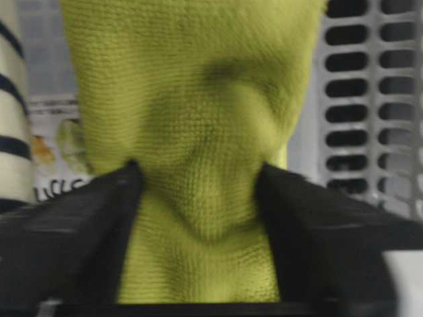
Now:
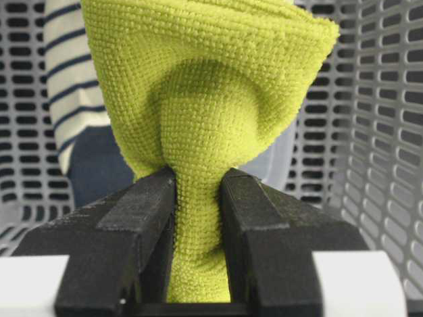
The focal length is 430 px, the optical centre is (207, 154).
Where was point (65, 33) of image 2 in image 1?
out of view
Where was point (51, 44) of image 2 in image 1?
out of view
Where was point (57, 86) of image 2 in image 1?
out of view
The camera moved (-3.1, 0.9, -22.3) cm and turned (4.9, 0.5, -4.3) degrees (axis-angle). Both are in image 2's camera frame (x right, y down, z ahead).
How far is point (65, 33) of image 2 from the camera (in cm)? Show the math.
In image 1: out of view, so can't triangulate
Estimated depth ≈ 31.4 cm
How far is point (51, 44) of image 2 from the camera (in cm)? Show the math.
In image 1: out of view, so can't triangulate
Estimated depth ≈ 31.8 cm
